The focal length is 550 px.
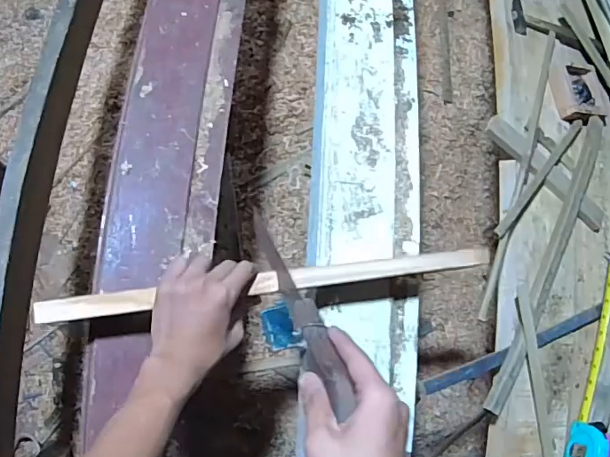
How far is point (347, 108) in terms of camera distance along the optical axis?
690 mm

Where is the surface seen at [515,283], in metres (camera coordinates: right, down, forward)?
(0.291, 0.072, 0.715)

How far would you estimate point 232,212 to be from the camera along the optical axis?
43.05 inches

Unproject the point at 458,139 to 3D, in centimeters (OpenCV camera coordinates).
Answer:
(35.1, -20.7, 121.4)

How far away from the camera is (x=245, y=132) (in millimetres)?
1105

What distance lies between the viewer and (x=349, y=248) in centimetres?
64.3

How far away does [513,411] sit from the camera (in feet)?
2.233

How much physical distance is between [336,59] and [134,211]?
0.329 metres

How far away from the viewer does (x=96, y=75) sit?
1158 millimetres

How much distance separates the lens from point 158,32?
63.5 cm

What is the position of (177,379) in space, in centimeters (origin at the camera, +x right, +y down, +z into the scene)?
(-11.2, 13.2, 46.0)

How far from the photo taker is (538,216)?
0.754 metres

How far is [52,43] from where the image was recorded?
0.640 meters
